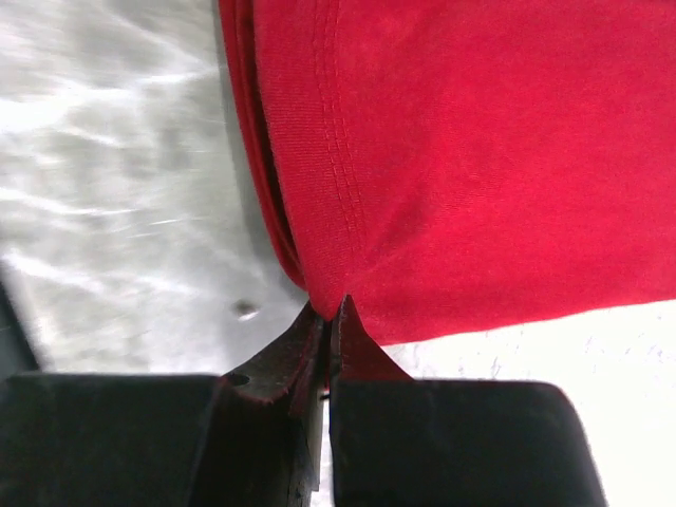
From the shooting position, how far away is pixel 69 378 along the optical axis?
34 mm

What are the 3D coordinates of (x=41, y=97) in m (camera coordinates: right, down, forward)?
(-0.080, -0.040, 0.107)

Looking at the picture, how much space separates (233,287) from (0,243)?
0.07 metres

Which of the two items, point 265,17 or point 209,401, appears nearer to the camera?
point 209,401

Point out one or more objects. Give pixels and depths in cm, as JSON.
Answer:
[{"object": "red cloth", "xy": [474, 158], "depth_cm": 15.1}]

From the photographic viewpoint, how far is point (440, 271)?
173 mm

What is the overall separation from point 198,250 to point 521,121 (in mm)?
123

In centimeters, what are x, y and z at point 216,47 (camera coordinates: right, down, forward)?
(-3.5, -5.5, 11.1)

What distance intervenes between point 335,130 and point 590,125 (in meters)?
0.10

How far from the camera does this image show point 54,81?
106 millimetres

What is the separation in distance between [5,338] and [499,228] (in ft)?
0.61

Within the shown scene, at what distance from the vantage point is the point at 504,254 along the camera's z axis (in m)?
0.18

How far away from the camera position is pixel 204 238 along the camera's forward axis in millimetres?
140

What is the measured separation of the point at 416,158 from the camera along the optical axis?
0.14m

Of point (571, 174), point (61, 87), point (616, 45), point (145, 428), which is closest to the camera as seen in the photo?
point (145, 428)

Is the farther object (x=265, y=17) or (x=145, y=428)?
(x=265, y=17)

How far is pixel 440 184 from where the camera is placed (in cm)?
15.1

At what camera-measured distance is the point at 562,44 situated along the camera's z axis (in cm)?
13.6
